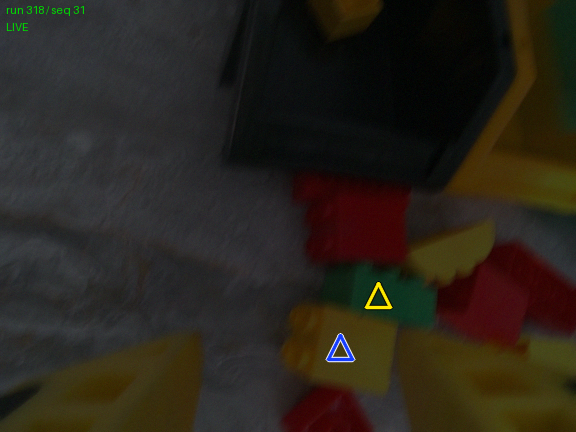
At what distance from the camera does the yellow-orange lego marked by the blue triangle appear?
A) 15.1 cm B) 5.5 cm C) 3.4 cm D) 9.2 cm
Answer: A
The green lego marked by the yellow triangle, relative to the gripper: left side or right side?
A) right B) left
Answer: A
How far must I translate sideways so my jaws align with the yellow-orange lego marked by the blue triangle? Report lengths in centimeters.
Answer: Right: 1.9 cm.
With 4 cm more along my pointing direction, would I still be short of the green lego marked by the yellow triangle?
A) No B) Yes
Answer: B
